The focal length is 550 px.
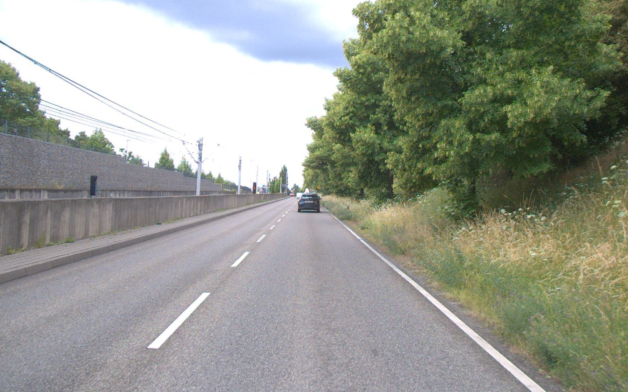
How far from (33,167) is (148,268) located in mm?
23885

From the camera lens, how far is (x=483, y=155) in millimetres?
12673

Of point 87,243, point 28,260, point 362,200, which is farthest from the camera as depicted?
point 362,200

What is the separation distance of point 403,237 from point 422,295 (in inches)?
232

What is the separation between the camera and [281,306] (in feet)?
24.6

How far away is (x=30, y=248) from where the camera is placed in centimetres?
1186

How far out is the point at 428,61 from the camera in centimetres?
1207

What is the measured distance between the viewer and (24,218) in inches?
456

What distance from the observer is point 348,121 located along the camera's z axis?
27.2m

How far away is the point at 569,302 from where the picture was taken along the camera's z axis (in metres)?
5.10

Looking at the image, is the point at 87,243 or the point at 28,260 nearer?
the point at 28,260

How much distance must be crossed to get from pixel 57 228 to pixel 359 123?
56.5ft

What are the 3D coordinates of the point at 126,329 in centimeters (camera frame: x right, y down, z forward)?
(-209, 142, 617)

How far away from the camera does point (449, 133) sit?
13.1 m

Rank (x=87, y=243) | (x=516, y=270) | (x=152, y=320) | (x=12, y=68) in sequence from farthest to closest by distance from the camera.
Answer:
(x=12, y=68)
(x=87, y=243)
(x=516, y=270)
(x=152, y=320)

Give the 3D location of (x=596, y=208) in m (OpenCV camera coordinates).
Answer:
(5.75, 0.24, 11.07)

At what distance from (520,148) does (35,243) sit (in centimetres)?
1083

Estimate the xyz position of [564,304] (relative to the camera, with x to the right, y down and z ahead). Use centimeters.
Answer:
(245, 101, 536)

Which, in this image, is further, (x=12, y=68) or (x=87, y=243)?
(x=12, y=68)

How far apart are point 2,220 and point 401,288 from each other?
7786mm

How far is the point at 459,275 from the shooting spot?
927 centimetres

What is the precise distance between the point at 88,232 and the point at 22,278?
18.4ft

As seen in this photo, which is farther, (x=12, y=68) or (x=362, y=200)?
(x=12, y=68)
